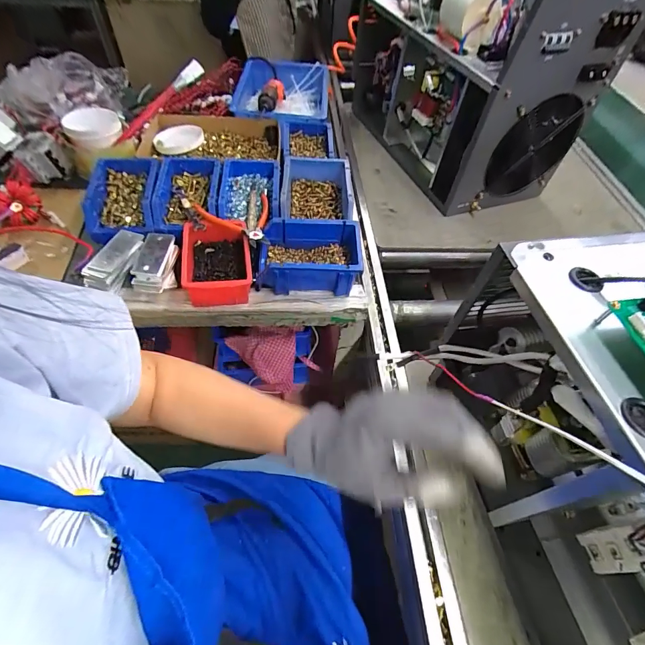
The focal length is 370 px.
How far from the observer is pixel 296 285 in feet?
1.975

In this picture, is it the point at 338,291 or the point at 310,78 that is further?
the point at 310,78

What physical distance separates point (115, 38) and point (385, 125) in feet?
4.559

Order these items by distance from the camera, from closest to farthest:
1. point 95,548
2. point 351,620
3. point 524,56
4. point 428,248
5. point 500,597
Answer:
1. point 95,548
2. point 500,597
3. point 351,620
4. point 524,56
5. point 428,248

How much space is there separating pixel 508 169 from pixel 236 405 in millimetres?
699

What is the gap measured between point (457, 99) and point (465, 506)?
2.226ft

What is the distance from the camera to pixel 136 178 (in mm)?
662

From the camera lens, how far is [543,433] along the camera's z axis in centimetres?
44.7

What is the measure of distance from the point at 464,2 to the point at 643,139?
77.4 cm

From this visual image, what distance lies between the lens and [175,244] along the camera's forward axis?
593mm

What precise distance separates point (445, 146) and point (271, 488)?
0.738 meters

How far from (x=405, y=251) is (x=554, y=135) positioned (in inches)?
13.64

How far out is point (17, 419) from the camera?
187 millimetres

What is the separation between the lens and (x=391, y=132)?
3.143 ft

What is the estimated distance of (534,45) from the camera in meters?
0.533

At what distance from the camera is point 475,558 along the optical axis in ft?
1.398

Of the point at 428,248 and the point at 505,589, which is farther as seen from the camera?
the point at 428,248

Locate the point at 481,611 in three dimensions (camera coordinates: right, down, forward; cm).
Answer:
(17.0, 30.9, 39.8)

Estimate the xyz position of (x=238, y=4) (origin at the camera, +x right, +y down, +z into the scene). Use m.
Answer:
(-0.288, -1.090, 1.278)

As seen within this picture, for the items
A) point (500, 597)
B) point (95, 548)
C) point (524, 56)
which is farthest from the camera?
point (524, 56)

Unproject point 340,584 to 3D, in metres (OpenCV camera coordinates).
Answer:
(0.025, 0.355, 0.506)

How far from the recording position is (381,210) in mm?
790
